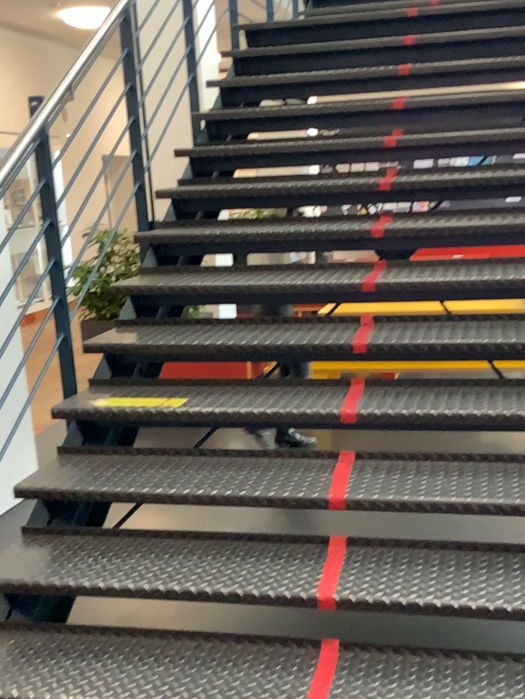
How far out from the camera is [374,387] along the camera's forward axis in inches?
120

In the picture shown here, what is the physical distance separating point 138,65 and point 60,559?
2.19m

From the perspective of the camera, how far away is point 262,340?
3.31m

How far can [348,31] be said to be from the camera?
4868mm

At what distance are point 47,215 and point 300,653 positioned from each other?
67.1 inches

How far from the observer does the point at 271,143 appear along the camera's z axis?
14.0 ft

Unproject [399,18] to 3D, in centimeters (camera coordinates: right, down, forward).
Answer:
(73, -175, 490)

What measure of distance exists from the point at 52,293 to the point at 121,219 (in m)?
0.69

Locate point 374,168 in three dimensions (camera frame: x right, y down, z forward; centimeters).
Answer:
(49, -79, 403)

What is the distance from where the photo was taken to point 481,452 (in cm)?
271

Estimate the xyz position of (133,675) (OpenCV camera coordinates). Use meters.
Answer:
(-0.33, 0.83, 2.29)

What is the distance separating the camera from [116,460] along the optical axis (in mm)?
2993

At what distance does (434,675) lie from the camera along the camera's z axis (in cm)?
218

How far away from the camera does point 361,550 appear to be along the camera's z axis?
2.52m

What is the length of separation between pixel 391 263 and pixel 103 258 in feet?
3.69

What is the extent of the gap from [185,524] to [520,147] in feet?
7.62

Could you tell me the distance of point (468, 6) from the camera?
191 inches

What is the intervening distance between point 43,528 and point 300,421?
89 centimetres
